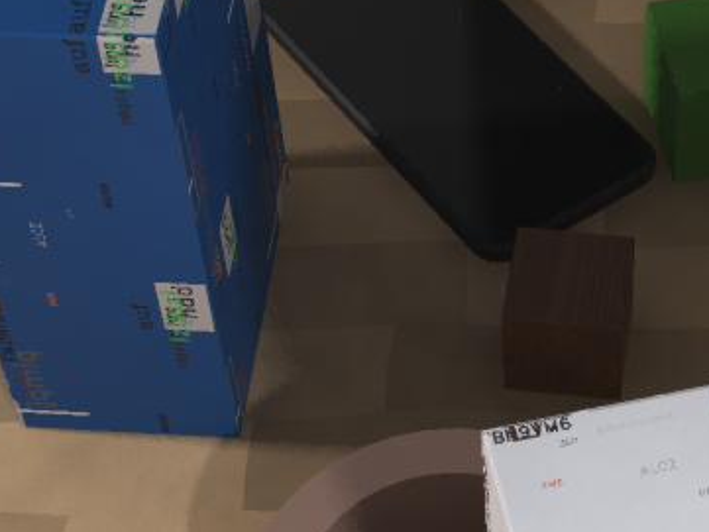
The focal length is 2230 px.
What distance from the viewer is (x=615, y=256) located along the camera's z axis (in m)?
0.638

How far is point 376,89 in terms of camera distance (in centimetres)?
72.3

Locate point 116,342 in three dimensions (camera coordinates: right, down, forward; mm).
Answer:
(-65, 21, 620)

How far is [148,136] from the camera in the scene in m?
0.552

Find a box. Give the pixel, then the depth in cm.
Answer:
(103,126), 55.1 cm

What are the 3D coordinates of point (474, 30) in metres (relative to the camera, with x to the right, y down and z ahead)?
(0.039, -0.078, 0.737)

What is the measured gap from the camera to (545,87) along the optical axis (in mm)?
718

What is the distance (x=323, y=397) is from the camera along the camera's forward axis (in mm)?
657

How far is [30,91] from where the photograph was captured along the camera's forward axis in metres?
0.544

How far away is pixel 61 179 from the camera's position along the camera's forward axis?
569mm

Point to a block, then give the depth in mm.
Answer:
[568,313], 626 mm

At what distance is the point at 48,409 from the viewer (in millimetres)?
649
